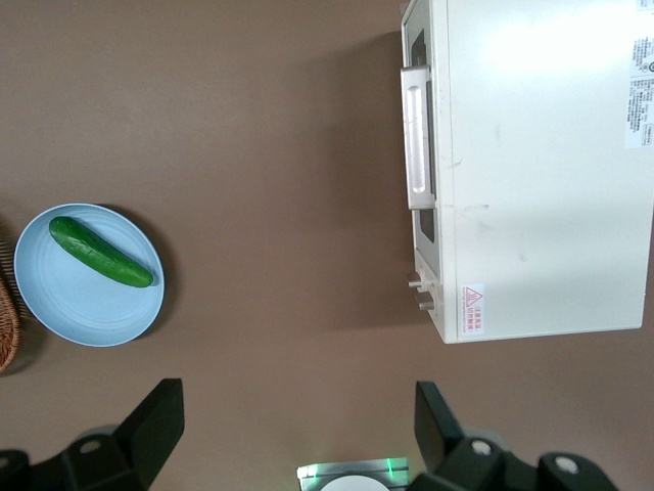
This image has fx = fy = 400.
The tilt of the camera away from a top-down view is 14°.
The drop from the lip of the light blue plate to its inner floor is 1.7 cm.
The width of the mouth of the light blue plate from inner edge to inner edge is 20.2 cm.
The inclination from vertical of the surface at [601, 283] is 89°.
